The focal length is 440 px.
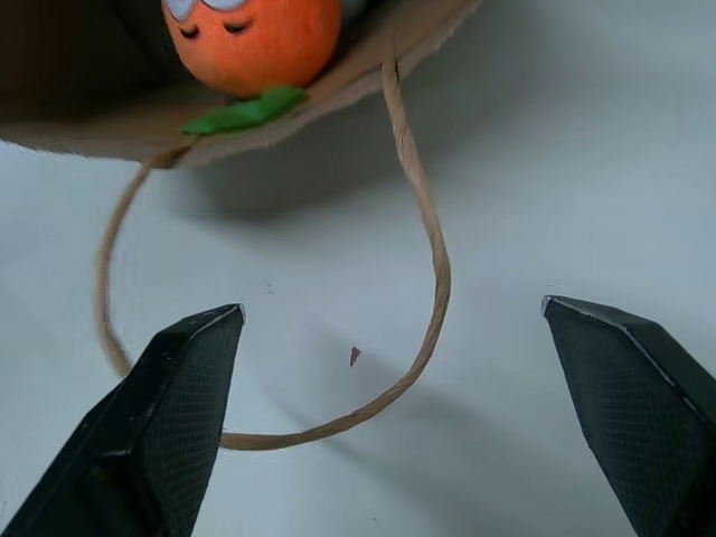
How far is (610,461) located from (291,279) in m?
0.115

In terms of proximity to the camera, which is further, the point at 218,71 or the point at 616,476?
the point at 218,71

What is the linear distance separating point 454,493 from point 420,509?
0.010m

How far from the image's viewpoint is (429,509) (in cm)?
11.2

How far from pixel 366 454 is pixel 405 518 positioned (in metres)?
0.018

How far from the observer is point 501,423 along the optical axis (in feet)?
0.351

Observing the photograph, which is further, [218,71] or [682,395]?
[218,71]

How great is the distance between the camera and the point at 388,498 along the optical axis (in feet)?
0.382

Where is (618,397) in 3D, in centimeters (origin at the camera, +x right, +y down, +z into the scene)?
(4.5, 2.1, 7.4)

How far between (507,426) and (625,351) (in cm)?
4.3

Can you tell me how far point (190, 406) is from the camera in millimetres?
71

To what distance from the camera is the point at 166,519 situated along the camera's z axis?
63mm

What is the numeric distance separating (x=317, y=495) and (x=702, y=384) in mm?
93

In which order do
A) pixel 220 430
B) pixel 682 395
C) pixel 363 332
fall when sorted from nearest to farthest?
pixel 682 395
pixel 220 430
pixel 363 332

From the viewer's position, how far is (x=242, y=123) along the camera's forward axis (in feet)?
0.501

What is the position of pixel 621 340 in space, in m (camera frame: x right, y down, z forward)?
(0.045, 0.012, 0.073)

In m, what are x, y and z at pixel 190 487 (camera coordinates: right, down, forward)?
(-0.026, 0.035, 0.071)

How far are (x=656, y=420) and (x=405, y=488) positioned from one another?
69mm

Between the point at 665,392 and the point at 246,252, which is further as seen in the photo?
the point at 246,252

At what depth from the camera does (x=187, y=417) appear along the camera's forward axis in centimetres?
7.0

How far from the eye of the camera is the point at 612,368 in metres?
0.075

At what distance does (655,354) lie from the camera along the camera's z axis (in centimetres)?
6.7

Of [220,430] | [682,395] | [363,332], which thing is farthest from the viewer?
[363,332]
